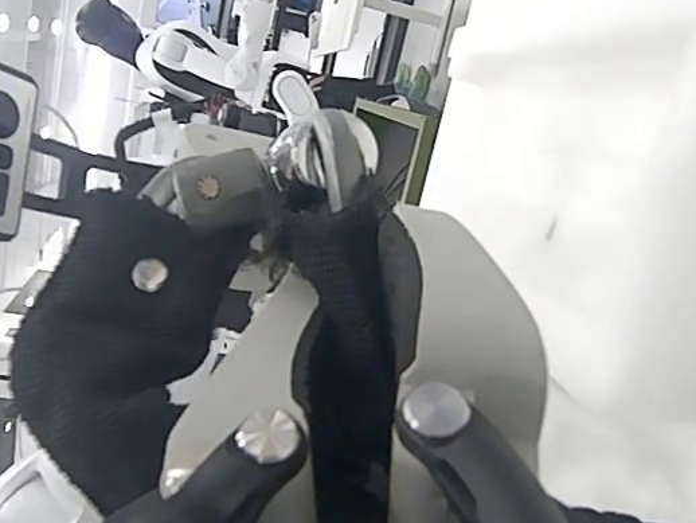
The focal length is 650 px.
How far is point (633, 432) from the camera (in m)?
0.278
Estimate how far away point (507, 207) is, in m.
0.391
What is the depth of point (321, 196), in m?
0.119
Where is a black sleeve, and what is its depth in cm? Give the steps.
Pixel: (101, 348)
Endpoints: (62, 469), (163, 210)
Size in the image = sqrt((163 - 62)**2 + (469 - 210)**2) = 278 px
Physical size ~ 4.9 cm
Distance = focal length * physical size / size in the image = 650 * 4.9 / 278 = 11.5 cm
